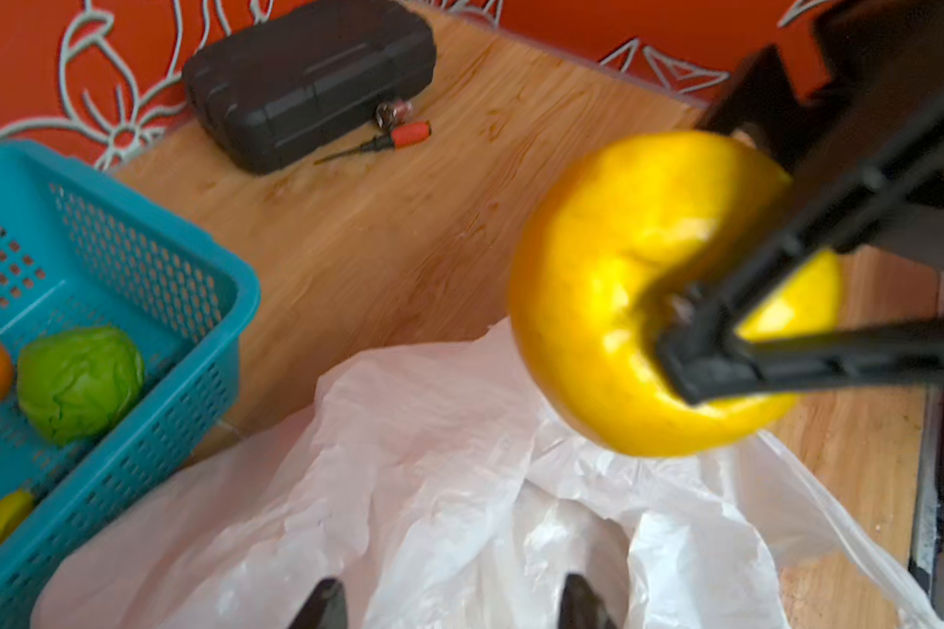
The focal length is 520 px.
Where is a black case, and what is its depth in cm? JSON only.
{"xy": [294, 79], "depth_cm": 49.3}
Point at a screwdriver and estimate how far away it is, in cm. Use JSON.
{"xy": [407, 134], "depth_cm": 53.6}
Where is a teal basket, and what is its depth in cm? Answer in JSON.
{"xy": [21, 243], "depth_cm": 40.3}
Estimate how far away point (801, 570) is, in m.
0.324
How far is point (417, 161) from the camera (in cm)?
53.4
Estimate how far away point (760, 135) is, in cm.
16.8
